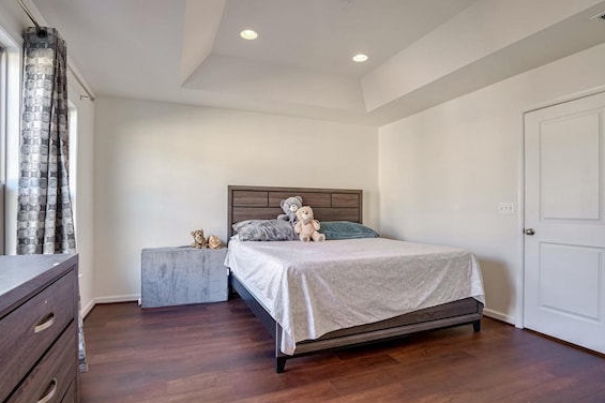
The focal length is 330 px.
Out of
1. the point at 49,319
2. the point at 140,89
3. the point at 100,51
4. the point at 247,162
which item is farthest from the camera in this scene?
the point at 247,162

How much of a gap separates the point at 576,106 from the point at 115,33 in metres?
3.68

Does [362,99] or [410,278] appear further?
[362,99]

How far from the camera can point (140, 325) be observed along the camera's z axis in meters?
3.05

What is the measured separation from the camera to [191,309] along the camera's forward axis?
356 centimetres

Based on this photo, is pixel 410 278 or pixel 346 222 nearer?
pixel 410 278

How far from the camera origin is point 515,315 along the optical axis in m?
3.11

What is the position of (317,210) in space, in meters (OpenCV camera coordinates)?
(0.21, 0.13, 4.63)

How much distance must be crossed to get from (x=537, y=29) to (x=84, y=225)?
429 cm

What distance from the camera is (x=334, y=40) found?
10.6ft

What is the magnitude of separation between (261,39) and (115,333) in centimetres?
302

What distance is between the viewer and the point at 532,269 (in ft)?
9.81

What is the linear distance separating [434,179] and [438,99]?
37.7 inches

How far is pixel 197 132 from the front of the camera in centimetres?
418

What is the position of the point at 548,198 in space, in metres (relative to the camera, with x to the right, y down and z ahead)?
(2.19, -0.02, 2.88)

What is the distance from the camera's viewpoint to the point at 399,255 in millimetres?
2629

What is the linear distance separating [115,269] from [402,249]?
3.24 metres

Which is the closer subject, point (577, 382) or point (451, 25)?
point (577, 382)

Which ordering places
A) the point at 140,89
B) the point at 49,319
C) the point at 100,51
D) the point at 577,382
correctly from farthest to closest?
the point at 140,89, the point at 100,51, the point at 577,382, the point at 49,319

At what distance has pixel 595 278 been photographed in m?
2.55

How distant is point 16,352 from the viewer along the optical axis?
0.86 m

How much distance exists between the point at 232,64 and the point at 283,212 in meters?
1.91

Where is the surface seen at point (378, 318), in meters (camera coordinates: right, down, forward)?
(0.57, 0.89, 2.44)
